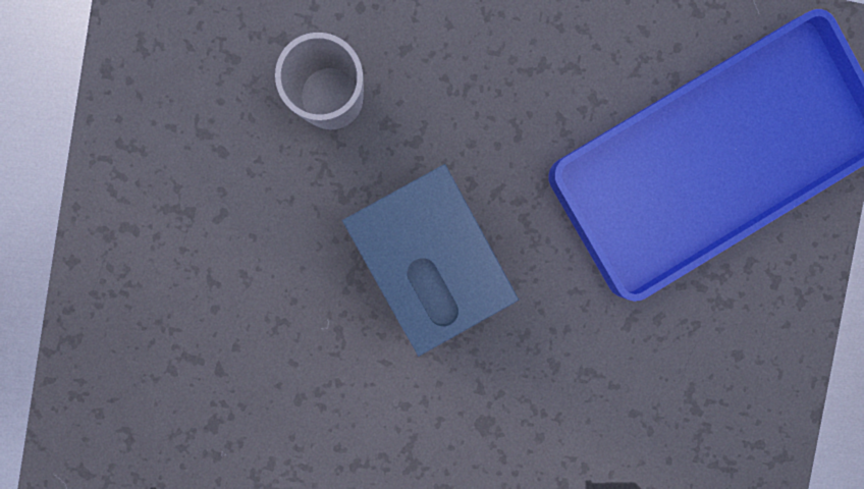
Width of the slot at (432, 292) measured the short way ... 1.3 cm
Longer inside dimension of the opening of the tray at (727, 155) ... 16.2 cm
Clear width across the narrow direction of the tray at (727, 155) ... 7.7 cm
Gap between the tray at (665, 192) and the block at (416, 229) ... 5.0 cm
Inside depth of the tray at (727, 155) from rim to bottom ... 1.0 cm
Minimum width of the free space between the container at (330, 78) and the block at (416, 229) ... 4.2 cm
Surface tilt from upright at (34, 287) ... 90 degrees
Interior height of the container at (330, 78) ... 4.1 cm
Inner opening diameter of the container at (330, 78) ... 3.4 cm
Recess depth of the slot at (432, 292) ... 0.6 cm
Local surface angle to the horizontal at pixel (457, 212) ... 0 degrees
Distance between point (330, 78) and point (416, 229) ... 10.2 cm
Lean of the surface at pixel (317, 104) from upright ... 90 degrees
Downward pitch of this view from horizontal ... 86 degrees
